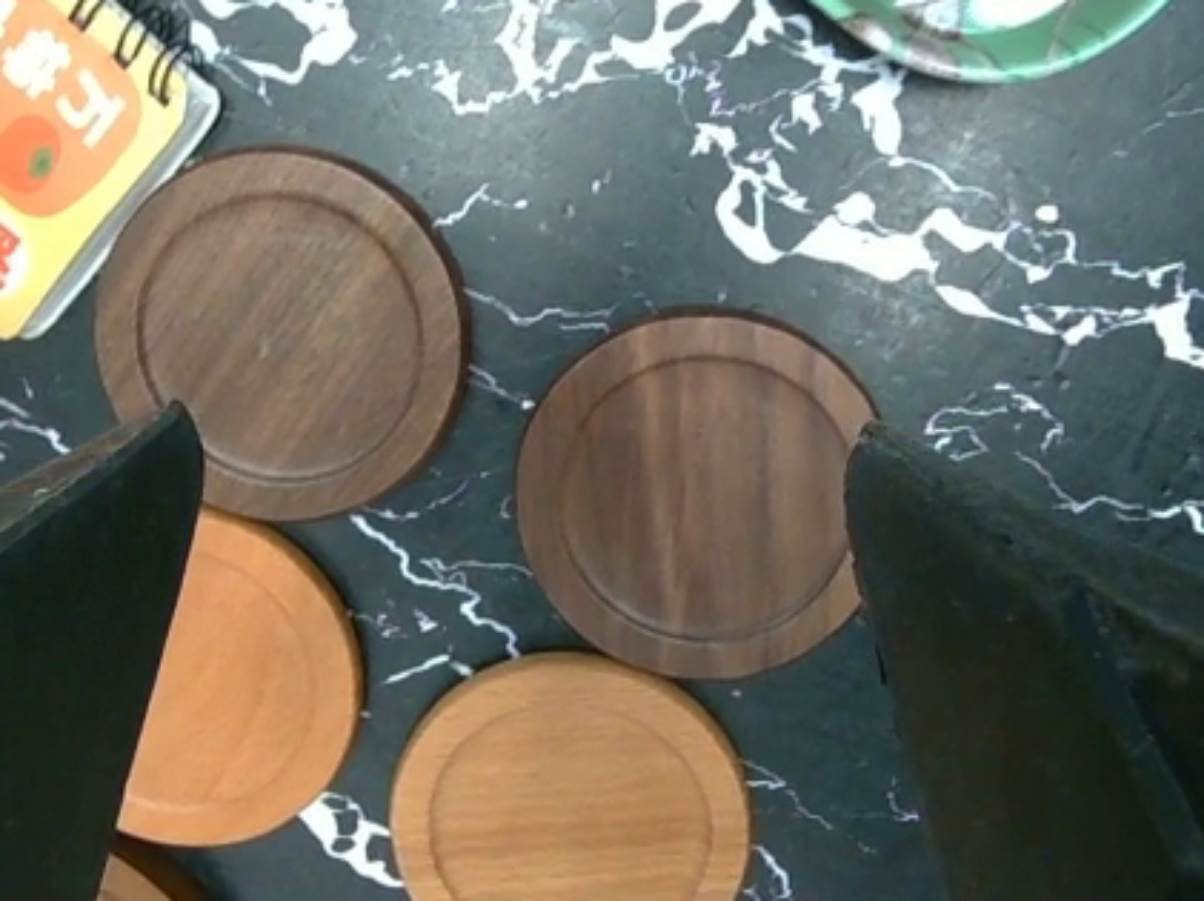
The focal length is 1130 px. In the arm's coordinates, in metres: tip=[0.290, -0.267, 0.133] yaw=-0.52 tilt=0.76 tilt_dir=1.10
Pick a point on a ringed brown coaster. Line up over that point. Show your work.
Ringed brown coaster: at (278, 296)
Spot straight below the gripper: (545, 325)
Offset right in the picture ≈ -0.062 m
Offset up in the picture ≈ 0.007 m
Picture right, in the arm's axes = (cos(yaw), sin(yaw)) = (cos(-0.52), sin(-0.52)) = (0.868, -0.497)
Picture up, in the arm's axes = (-sin(yaw), cos(yaw)) = (0.497, 0.868)
Move = offset right * picture right + offset up * picture up = -0.062 * (0.868, -0.497) + 0.007 * (0.497, 0.868) = (-0.050, 0.037) m
Target = tip + move = (0.290, -0.267) + (-0.050, 0.037) = (0.240, -0.230) m
Length of the move = sqrt((-0.050)^2 + 0.037^2) = 0.062 m
Lined up to begin with (within 0.02 m)? 0.062 >= 0.02, so no
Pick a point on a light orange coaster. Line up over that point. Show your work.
Light orange coaster: at (570, 822)
Spot straight below the gripper: (545, 325)
Offset right in the picture ≈ 0.007 m
Offset up in the picture ≈ -0.124 m
Picture right, in the arm's axes = (cos(yaw), sin(yaw)) = (cos(-0.52), sin(-0.52)) = (0.868, -0.497)
Picture up, in the arm's axes = (-sin(yaw), cos(yaw)) = (0.497, 0.868)
Move = offset right * picture right + offset up * picture up = 0.007 * (0.868, -0.497) + (-0.124) * (0.497, 0.868) = (-0.056, -0.111) m
Target = tip + move = (0.290, -0.267) + (-0.056, -0.111) = (0.234, -0.378) m
Length of the move = sqrt((-0.056)^2 + (-0.111)^2) = 0.124 m
Lined up to begin with (within 0.02 m)? 0.124 >= 0.02, so no
